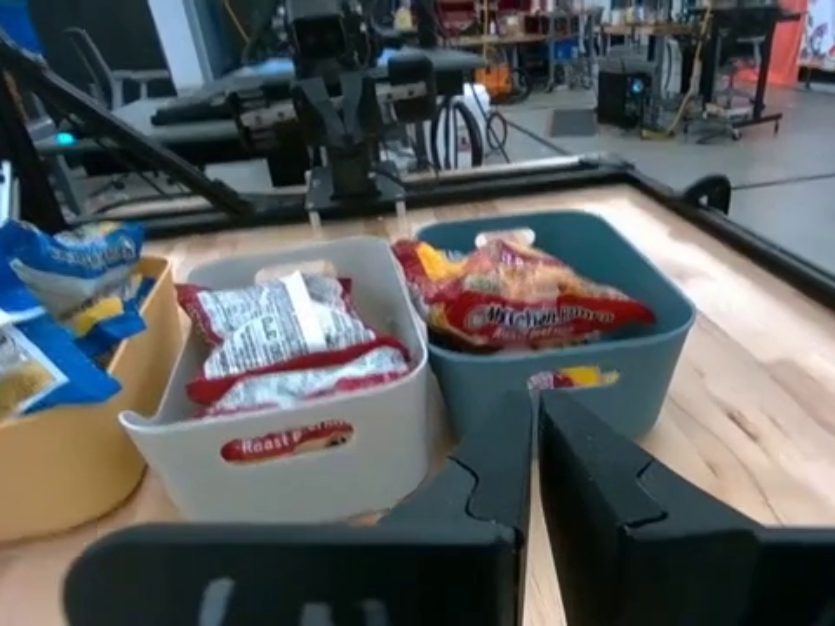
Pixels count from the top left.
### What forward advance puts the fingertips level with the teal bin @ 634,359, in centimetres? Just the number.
16.3

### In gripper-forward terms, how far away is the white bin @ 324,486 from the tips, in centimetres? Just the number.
14.7

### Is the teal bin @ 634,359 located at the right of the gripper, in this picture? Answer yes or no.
yes

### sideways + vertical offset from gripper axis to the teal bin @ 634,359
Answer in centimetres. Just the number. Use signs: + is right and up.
[6.4, -6.2]

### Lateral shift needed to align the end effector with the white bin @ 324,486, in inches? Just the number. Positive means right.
-3.6

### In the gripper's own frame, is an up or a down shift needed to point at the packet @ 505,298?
down

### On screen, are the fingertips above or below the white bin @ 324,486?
above

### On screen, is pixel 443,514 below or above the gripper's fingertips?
below

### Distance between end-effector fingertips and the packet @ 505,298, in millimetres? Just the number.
206

